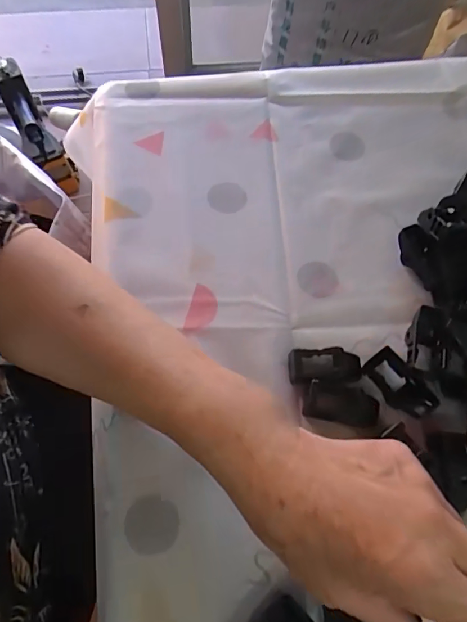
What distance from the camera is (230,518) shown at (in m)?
0.262

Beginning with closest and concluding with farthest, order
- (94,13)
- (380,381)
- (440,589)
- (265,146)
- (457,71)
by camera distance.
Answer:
(440,589) < (380,381) < (265,146) < (457,71) < (94,13)

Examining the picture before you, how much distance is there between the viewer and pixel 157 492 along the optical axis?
0.270 m

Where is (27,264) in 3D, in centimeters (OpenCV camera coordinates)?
(-11.4, -2.6, 24.2)

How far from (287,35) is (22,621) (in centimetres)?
98.2

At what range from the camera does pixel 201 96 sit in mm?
412

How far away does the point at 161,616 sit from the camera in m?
0.244

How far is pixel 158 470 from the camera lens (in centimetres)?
27.6

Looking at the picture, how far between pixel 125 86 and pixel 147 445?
326 millimetres

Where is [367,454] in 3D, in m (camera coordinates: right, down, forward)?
(0.069, 0.073, 0.223)

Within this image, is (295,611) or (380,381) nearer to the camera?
(295,611)

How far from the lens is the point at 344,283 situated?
339 millimetres

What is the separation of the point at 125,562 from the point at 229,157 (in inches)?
12.15

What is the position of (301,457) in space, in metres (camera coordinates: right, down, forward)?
(0.033, 0.071, 0.211)

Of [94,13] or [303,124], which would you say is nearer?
[303,124]

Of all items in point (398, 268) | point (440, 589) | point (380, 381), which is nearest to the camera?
point (440, 589)

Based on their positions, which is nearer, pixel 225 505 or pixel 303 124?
pixel 225 505

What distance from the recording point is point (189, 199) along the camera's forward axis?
14.40 inches

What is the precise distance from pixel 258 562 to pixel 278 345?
0.137 m

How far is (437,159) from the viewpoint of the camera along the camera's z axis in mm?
386

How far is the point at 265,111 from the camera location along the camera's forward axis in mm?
403

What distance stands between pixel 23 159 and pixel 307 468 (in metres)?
0.415

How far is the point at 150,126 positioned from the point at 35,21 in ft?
4.236
